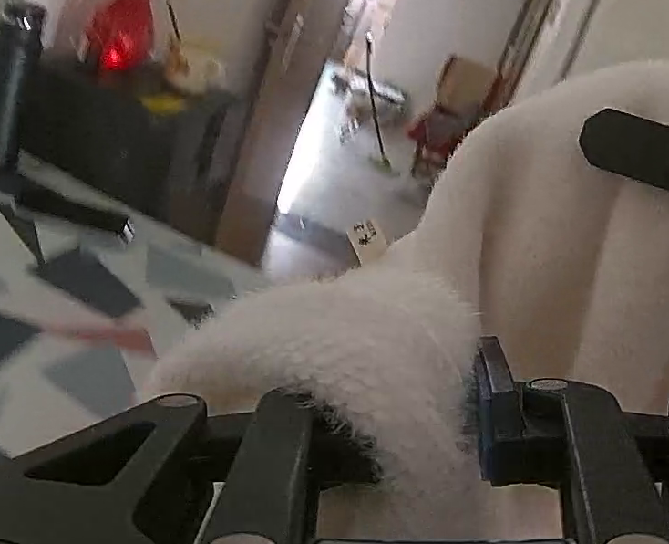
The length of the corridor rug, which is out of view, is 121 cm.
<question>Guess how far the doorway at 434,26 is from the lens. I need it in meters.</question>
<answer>3.31 m.</answer>
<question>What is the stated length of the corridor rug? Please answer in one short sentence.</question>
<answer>The stated length of the corridor rug is 121 cm.</answer>
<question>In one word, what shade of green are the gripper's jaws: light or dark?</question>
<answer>Black</answer>
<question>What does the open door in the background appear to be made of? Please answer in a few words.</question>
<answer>It appears to be wood.</answer>
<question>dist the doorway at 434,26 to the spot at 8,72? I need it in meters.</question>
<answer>2.79 m.</answer>
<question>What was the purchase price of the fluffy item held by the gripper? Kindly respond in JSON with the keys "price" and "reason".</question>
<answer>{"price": null, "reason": "The purchase price cannot be determined from the photo."}</answer>
